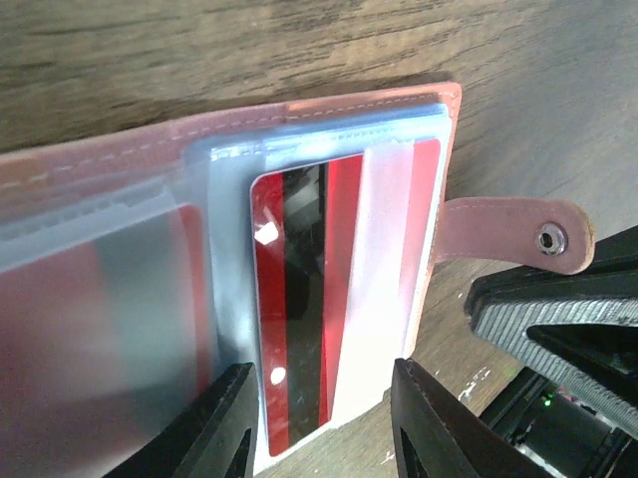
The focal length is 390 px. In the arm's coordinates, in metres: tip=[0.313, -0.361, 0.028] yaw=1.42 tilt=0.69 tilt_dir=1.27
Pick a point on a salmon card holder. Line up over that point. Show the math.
Salmon card holder: at (273, 236)
Where the gripper would land: (303, 362)
Offset right in the picture ≈ -0.005 m
Offset up in the picture ≈ 0.040 m
Picture right, in the arm's axes = (cos(yaw), sin(yaw)) = (cos(1.42), sin(1.42)) = (0.150, 0.989)
Picture up, in the arm's axes = (-sin(yaw), cos(yaw)) = (-0.989, 0.150)
Move = offset right * picture right + offset up * picture up = -0.005 * (0.150, 0.989) + 0.040 * (-0.989, 0.150) = (-0.040, 0.001) m
Target = tip + move = (0.313, -0.361) + (-0.040, 0.001) = (0.273, -0.360) m
Length of the move = sqrt((-0.040)^2 + 0.001^2) = 0.040 m
Already lined up (within 0.02 m)? 0.040 >= 0.02, so no
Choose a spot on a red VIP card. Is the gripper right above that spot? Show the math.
Red VIP card: at (309, 209)
Where the gripper would land: (303, 362)
Offset right in the picture ≈ 0.003 m
Offset up in the picture ≈ 0.044 m
Picture right, in the arm's axes = (cos(yaw), sin(yaw)) = (cos(1.42), sin(1.42)) = (0.150, 0.989)
Picture up, in the arm's axes = (-sin(yaw), cos(yaw)) = (-0.989, 0.150)
Move = offset right * picture right + offset up * picture up = 0.003 * (0.150, 0.989) + 0.044 * (-0.989, 0.150) = (-0.043, 0.010) m
Target = tip + move = (0.313, -0.361) + (-0.043, 0.010) = (0.270, -0.351) m
Length of the move = sqrt((-0.043)^2 + 0.010^2) = 0.044 m
Lined up (within 0.02 m)? 0.044 >= 0.02, so no
